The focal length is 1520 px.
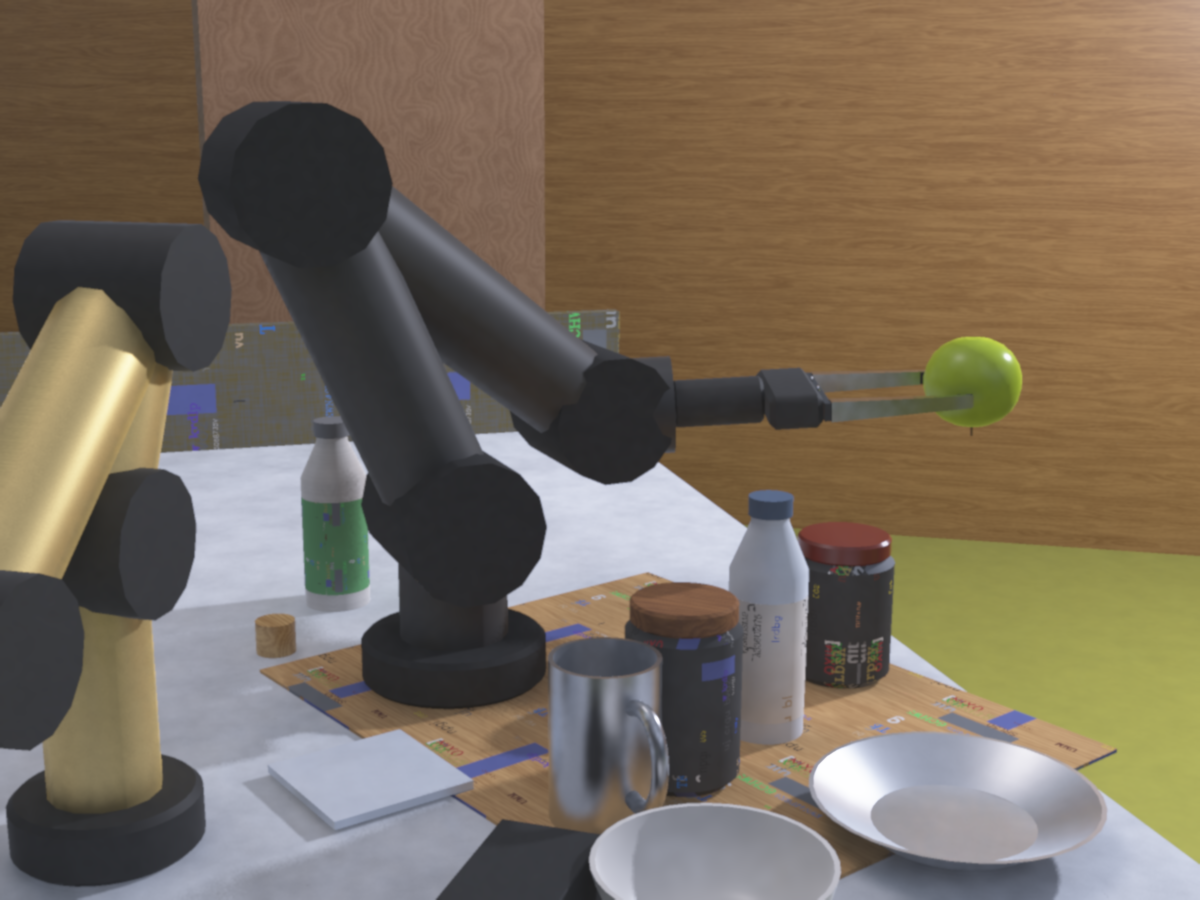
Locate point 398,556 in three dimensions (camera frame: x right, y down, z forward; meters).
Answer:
(-0.145, 0.076, 1.094)

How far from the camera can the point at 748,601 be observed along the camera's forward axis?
1023mm

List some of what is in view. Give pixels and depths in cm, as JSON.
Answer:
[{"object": "bottle", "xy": [771, 620], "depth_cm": 102.1}, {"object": "jar", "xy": [847, 603], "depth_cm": 111.7}]

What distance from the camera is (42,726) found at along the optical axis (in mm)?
740

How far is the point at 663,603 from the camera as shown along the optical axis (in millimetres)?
957

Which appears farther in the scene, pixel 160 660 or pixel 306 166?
pixel 160 660

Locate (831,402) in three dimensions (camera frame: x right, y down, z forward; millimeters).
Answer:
(189, -39, 1245)

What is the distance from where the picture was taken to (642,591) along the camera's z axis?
0.980 m

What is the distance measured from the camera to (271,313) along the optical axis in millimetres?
2227

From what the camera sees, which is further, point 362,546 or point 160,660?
point 362,546

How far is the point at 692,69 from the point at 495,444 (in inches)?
77.84

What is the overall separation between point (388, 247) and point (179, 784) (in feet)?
1.260

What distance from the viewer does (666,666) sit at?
94.0 centimetres

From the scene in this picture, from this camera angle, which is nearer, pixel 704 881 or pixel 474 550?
pixel 704 881

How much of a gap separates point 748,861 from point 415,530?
34.8cm

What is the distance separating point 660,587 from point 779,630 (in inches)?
3.72

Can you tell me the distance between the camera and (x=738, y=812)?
852mm

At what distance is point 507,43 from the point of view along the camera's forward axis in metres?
2.234
